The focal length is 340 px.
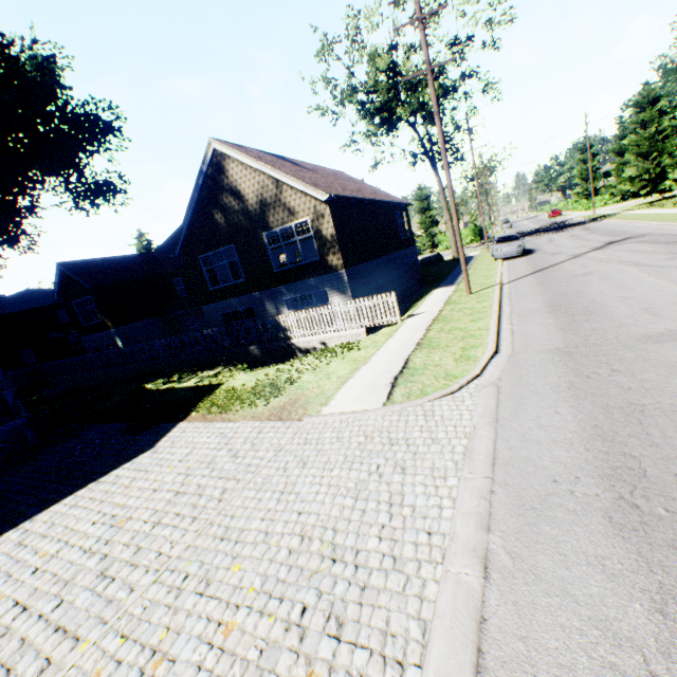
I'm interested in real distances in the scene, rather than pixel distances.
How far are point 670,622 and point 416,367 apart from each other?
5946 mm

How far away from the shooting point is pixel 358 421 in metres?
6.40

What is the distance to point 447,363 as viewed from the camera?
7887 millimetres

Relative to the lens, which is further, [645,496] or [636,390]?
[636,390]

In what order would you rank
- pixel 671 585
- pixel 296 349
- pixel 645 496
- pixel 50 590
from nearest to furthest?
pixel 671 585, pixel 645 496, pixel 50 590, pixel 296 349

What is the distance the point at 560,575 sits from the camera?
9.38ft

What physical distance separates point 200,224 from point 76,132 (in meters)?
16.2

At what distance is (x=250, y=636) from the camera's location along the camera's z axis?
3.01 meters

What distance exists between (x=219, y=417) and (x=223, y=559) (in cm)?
508

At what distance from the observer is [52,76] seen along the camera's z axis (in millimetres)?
24719

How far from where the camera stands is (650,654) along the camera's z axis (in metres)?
2.25

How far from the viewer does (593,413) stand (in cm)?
485

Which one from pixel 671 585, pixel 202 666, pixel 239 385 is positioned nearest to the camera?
pixel 671 585

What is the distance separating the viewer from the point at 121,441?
890cm

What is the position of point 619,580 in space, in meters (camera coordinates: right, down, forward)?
(2.25, 1.94, 2.71)

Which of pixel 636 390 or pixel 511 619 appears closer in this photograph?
pixel 511 619

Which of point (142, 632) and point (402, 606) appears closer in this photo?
point (402, 606)

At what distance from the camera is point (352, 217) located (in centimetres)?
1816

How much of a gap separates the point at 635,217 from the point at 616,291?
81.4 feet

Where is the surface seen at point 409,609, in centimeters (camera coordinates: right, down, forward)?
(61, 233, 291)

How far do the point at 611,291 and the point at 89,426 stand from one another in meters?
16.9

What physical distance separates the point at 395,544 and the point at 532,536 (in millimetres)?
1337

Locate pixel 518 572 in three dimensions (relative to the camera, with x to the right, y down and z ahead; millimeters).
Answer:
(1584, 2058, 2973)
